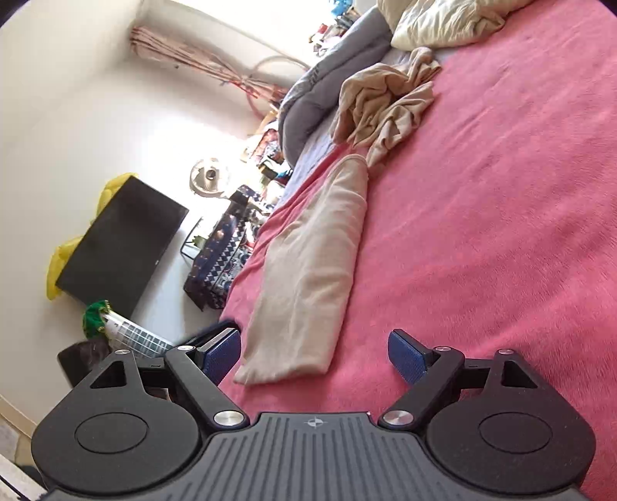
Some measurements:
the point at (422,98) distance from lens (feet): 1.1
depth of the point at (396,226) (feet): 0.8
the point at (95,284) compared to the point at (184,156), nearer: point at (95,284)
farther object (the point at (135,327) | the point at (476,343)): point at (135,327)
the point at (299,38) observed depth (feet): 7.6
